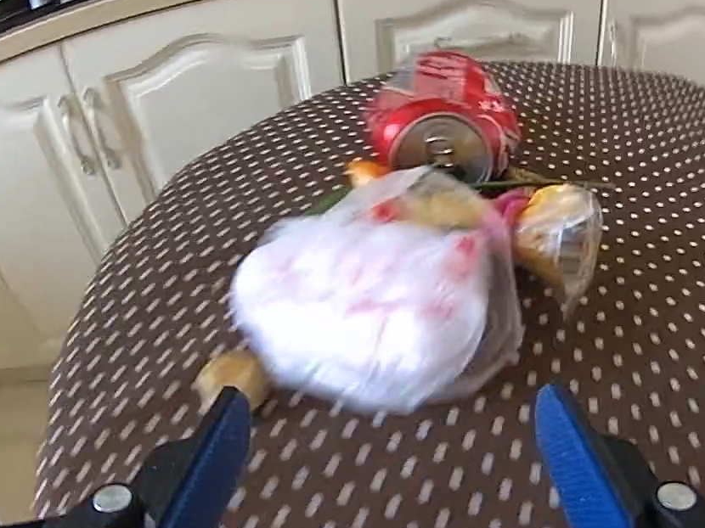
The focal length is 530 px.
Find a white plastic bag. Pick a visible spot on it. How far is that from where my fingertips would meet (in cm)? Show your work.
Where the fingertips would meet: at (388, 394), depth ≈ 13.1 cm
White plastic bag: at (369, 302), depth ≈ 17.3 cm
Forward = object depth − fingertip depth = 17.3 − 13.1 = 4.2 cm
Right of the fingertips ≈ -0.6 cm
Down from the fingertips ≈ -2.0 cm
Total distance = √(forward² + right² + down²) = √(4.2² + (-0.6)² + (-2.0)²) = 4.7 cm
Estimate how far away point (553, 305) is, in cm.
21.7
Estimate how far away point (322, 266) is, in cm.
18.7
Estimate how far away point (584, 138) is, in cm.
33.2
